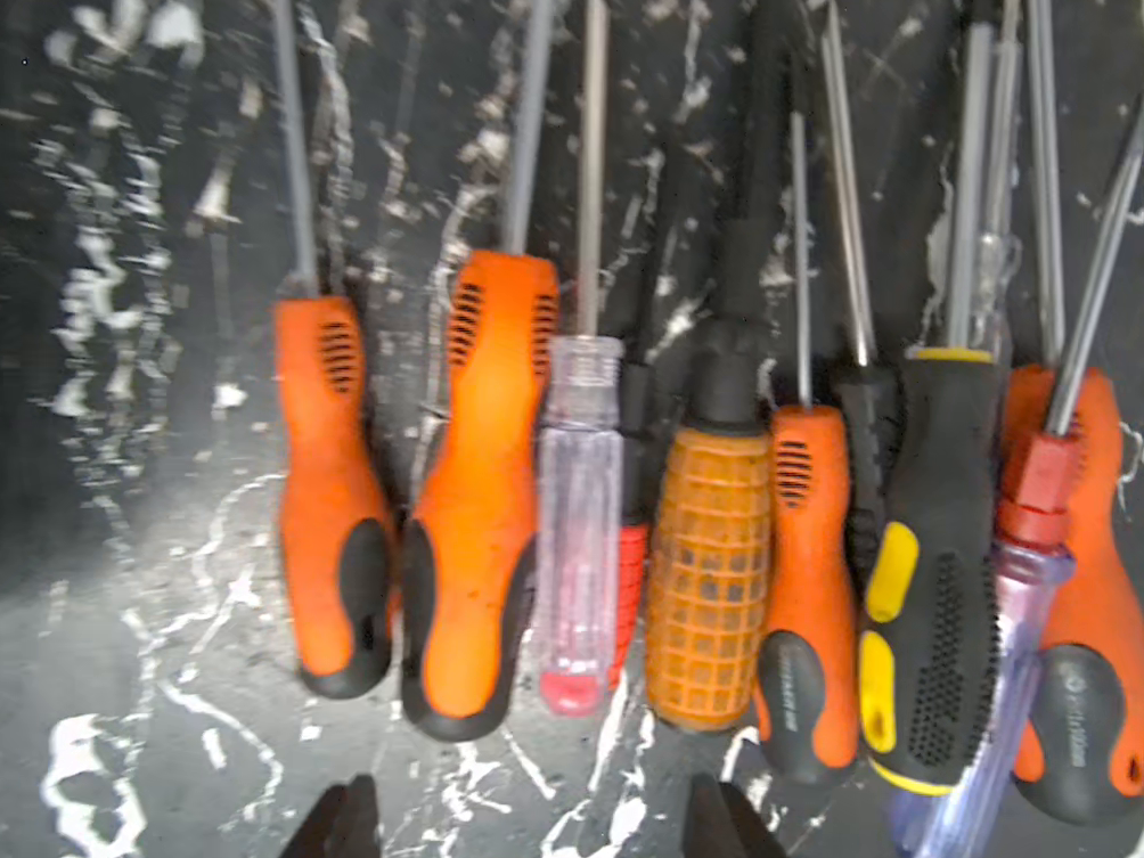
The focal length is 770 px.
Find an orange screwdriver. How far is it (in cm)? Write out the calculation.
Position in the image: (807, 653)
Endpoints: (794, 114), (808, 783)
Apparent size = √((808 - 794)² + (783 - 114)²) = 669 px
Physical size ≈ 13.9 cm
Depth = focal length × physical size / apparent size = 770 × 13.9 / 669 = 16.0 cm
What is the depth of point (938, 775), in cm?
15.3
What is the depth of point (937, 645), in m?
0.150
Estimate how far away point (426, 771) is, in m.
0.203
